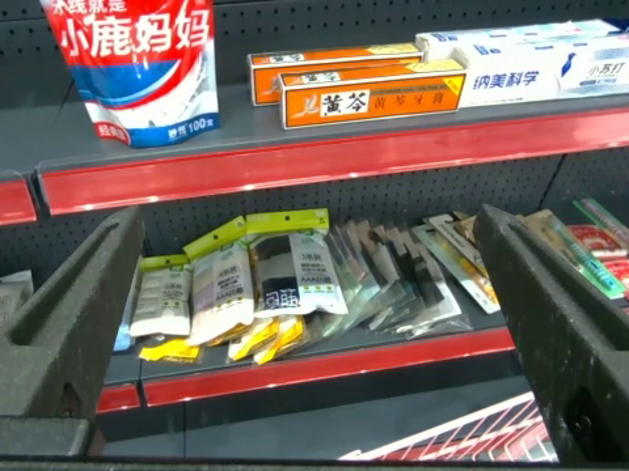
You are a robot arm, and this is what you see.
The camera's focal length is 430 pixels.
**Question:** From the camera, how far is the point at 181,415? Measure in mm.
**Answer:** 967 millimetres

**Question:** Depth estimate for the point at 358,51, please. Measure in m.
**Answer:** 0.459 metres

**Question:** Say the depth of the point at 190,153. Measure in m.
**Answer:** 0.394 metres

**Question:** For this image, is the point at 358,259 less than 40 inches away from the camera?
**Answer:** Yes

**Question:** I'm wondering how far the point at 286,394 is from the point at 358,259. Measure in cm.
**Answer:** 42.8 centimetres

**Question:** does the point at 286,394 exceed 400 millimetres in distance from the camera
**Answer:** Yes

